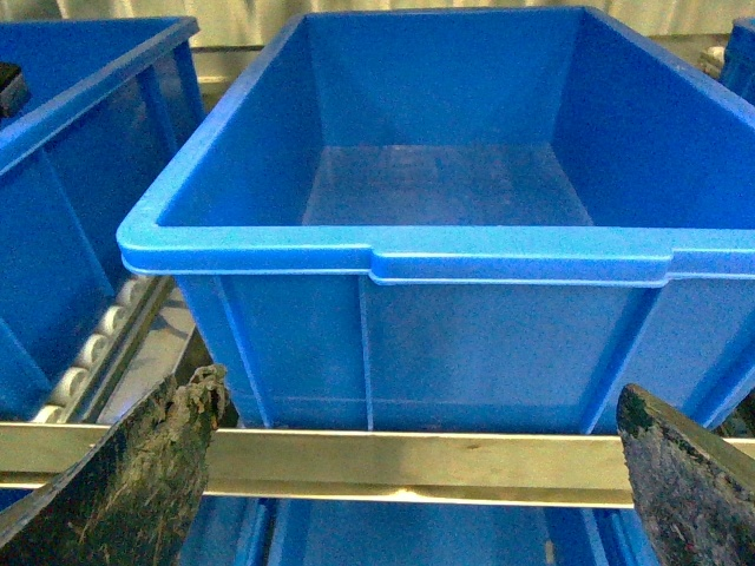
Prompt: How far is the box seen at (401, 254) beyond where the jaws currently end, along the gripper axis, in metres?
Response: That'd be 0.090m.

